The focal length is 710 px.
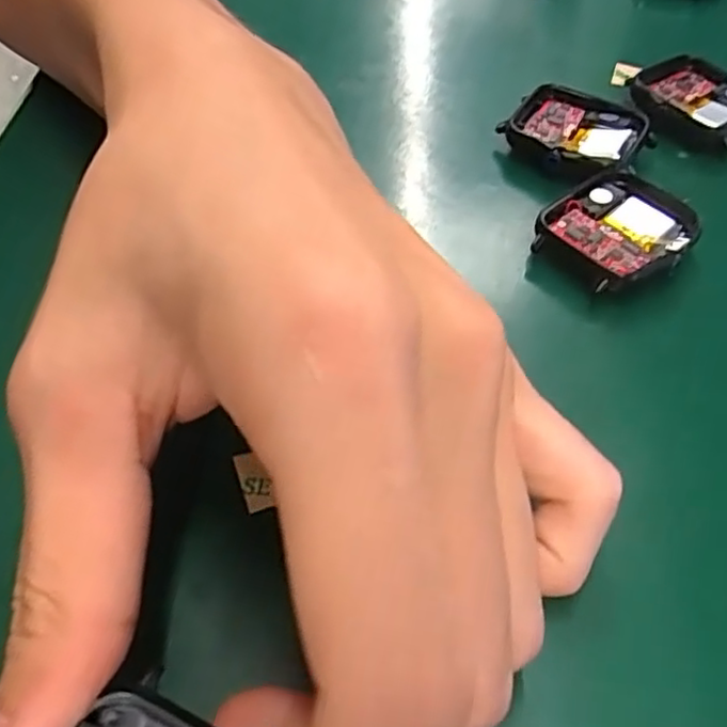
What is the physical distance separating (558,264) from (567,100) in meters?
0.080

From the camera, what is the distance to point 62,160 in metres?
0.233

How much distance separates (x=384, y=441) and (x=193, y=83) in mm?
96

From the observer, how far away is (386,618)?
0.085 m

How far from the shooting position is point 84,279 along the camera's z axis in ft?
0.401

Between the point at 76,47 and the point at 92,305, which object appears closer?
the point at 92,305

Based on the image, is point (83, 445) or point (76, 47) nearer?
point (83, 445)

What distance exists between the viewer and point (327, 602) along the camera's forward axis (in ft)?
0.285

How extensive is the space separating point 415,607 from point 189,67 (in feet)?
0.388

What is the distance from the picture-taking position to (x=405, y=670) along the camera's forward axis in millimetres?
83

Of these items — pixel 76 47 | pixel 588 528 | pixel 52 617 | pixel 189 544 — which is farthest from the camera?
pixel 76 47

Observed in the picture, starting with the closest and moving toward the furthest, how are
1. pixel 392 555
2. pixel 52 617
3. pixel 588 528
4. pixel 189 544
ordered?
pixel 392 555 < pixel 52 617 < pixel 588 528 < pixel 189 544

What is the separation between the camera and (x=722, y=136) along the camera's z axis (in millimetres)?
233

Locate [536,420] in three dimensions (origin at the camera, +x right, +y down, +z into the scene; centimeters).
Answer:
(3.5, 1.1, 14.1)

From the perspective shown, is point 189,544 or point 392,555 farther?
point 189,544

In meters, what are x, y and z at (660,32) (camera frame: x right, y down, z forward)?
(0.145, -0.161, 0.331)

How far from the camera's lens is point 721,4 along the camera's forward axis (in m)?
0.314

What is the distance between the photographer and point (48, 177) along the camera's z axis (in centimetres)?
22.8

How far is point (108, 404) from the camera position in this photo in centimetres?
11.8

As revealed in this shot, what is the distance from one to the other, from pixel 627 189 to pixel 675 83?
0.238 feet

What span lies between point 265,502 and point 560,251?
106 mm

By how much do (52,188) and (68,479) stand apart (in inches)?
5.52

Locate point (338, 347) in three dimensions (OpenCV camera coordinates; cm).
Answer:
(-0.3, -0.2, 9.0)
